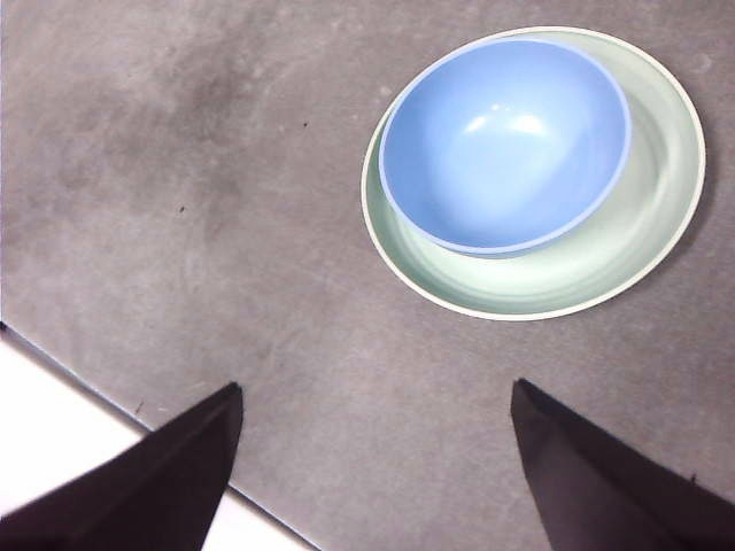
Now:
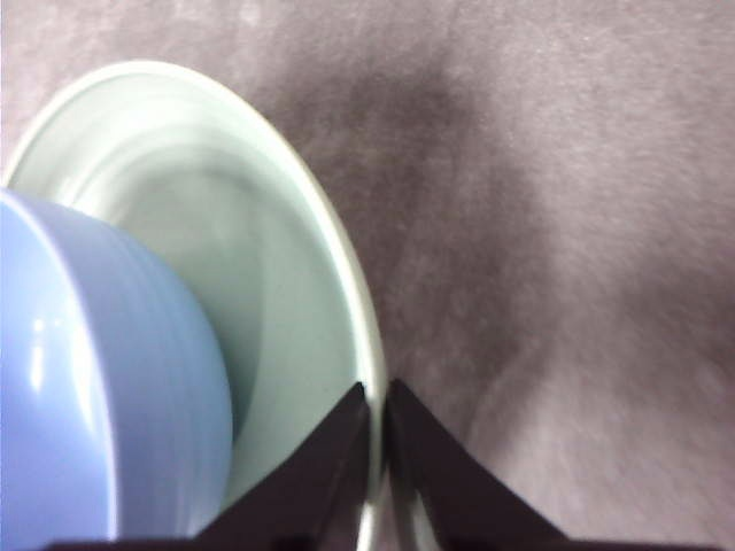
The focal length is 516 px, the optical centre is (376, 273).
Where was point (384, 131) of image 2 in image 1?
[429, 28]
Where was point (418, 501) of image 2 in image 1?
on the gripper
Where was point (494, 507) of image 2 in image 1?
on the gripper
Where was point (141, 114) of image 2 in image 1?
out of view
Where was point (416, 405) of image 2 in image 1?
on the gripper
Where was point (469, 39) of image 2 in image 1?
out of view
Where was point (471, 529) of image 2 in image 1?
on the gripper
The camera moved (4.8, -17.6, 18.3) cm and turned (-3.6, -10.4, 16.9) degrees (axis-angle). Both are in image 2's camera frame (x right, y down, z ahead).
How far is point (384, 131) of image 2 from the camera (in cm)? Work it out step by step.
In image 1: (429, 28)
Lens distortion: small
With the camera's turn undone = (429, 28) rotated by (3.6, 10.4, -16.9) degrees = (444, -38)
Parallax in y = -38 - 131 = -169 px
Pixels from centre = -38 - 273 = -311 px
Depth = (focal length · move down - pixels from centre · move ahead) / parallax = (516 · (-17.6) - (-311) · 18.3) / (-169) = (-9081.6 - (-5691.3)) / (-169) = -3390.3 / (-169) = 20.1 cm
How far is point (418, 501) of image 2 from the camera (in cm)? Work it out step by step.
In image 1: it moves with the camera, so can't triangulate
Estimated depth ≈ 8.3 cm
